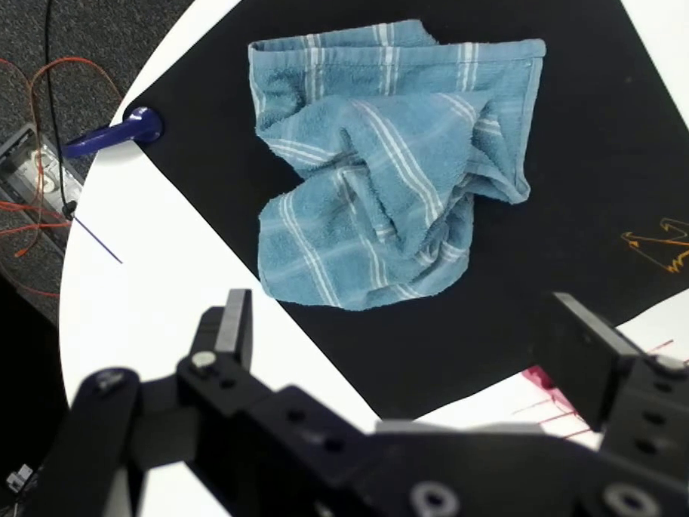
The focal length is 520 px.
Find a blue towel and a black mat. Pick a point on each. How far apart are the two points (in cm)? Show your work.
Blue towel: pixel (388, 170), depth ≈ 37.1 cm
Black mat: pixel (600, 148), depth ≈ 41.7 cm
Difference in the image plane ≈ 18.2 cm
Depth difference = 41.7 − 37.1 = 4.6 cm
Total distance = √(difference in the image plane² + depth difference²) = √(18.2² + 4.6²) = 18.8 cm
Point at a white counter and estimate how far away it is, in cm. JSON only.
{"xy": [170, 275], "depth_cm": 52.2}
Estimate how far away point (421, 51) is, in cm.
39.9
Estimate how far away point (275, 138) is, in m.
0.419
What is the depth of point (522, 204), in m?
0.444
